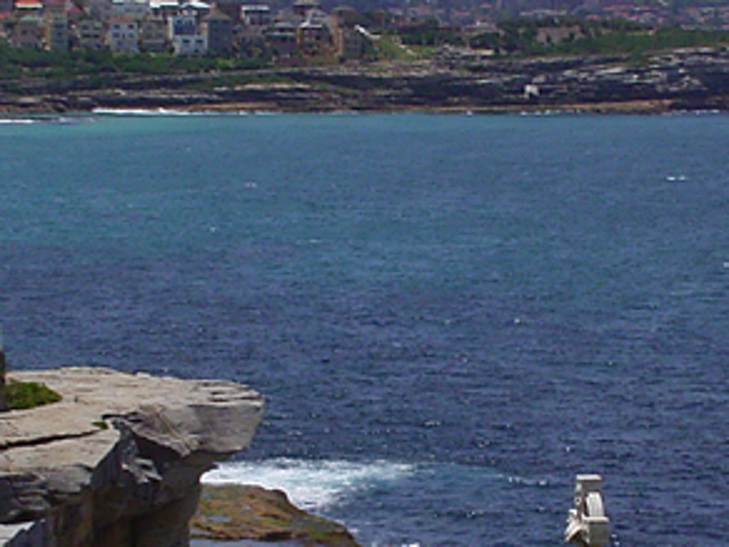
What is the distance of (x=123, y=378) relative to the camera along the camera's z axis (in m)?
31.6

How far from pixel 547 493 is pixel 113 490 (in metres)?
18.5

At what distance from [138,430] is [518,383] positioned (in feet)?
97.2

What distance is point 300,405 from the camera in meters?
52.6

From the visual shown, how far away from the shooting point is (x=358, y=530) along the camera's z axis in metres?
40.3

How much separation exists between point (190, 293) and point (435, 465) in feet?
95.0

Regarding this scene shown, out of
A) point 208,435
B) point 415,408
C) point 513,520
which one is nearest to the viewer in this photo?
point 208,435

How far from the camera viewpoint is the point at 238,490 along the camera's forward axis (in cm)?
4205

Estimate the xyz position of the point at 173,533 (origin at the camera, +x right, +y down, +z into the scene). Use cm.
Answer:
(-271, 369, 2896)

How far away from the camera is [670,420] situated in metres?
50.9

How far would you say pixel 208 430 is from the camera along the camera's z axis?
2914 cm

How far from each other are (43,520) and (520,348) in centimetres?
3968

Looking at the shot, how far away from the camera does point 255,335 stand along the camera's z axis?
209ft

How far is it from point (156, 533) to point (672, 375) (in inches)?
1230

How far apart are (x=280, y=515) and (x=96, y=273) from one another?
40.1 m

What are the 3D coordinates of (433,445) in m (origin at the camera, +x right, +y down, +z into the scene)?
(1.61, 4.05, 48.01)

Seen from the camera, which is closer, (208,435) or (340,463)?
(208,435)

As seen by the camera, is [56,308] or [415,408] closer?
[415,408]

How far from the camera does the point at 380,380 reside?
183 feet

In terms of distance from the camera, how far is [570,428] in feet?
164

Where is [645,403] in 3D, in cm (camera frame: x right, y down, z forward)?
(731, 338, 5332)

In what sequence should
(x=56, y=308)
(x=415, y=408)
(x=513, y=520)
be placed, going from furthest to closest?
(x=56, y=308), (x=415, y=408), (x=513, y=520)
